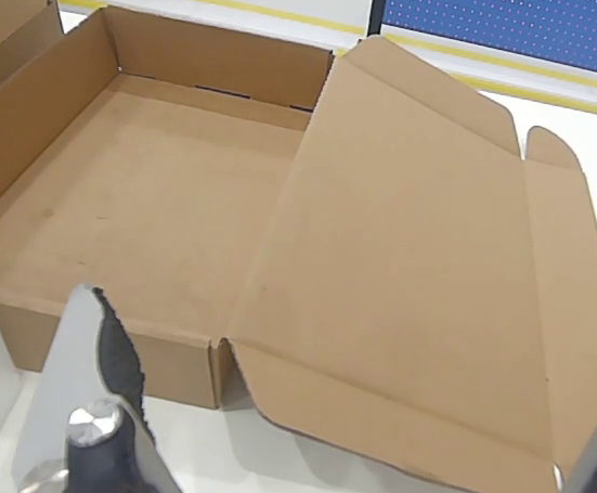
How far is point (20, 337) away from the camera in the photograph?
0.928ft

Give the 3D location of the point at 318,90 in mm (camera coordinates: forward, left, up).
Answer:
(493, -19, 147)

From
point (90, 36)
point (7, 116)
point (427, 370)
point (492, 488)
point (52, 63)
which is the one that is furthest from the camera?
point (90, 36)

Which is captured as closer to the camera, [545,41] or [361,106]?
[361,106]

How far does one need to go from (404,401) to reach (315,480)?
0.064m

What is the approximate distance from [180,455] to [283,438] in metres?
0.055

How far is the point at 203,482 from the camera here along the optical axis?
274 millimetres

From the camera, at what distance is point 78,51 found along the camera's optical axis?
1.531 ft

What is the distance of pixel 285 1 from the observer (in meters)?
2.424

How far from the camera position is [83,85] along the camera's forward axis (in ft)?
1.578

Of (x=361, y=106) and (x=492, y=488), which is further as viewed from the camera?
(x=361, y=106)

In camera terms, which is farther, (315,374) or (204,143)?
(204,143)

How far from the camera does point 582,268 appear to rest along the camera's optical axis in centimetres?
39.0

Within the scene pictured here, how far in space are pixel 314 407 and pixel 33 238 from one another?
0.819ft

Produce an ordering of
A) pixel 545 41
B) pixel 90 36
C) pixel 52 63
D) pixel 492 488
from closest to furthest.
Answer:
pixel 492 488, pixel 52 63, pixel 90 36, pixel 545 41

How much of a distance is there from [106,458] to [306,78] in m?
0.450

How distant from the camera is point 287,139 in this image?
0.477 m

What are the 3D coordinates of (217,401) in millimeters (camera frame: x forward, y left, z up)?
(293, 44, -86)

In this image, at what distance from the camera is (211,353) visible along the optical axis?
0.849 ft

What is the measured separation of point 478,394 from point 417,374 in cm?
4.2

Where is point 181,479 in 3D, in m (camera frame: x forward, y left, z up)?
(0.275, 0.060, -0.121)

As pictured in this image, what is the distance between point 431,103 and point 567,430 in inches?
12.09

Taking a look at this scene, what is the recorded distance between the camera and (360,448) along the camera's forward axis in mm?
220
